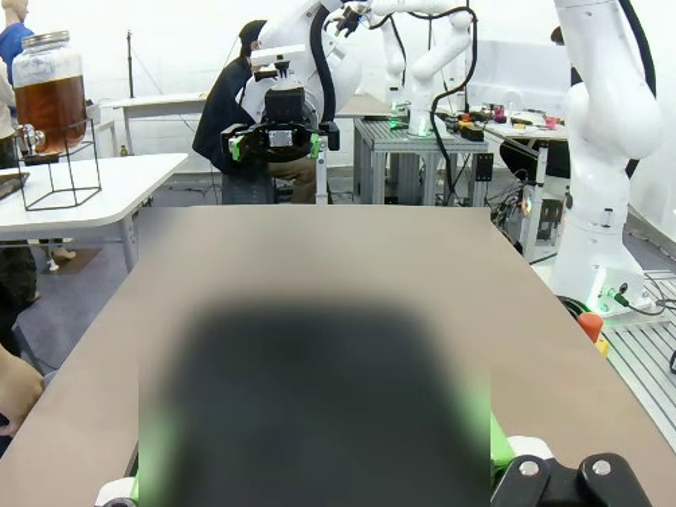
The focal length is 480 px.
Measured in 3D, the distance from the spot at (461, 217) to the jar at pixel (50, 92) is 83.9 centimetres.
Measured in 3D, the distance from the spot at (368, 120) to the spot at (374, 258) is 231.9 centimetres.
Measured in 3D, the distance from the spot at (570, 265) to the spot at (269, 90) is 58.8 centimetres.
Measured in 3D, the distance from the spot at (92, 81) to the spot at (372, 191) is 287.1 centimetres.
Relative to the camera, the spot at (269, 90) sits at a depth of 64.1 centimetres.
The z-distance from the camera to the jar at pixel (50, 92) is 80.7 centimetres.
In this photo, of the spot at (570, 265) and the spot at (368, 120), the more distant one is the spot at (368, 120).
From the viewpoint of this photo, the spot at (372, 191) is 256.1 centimetres away.
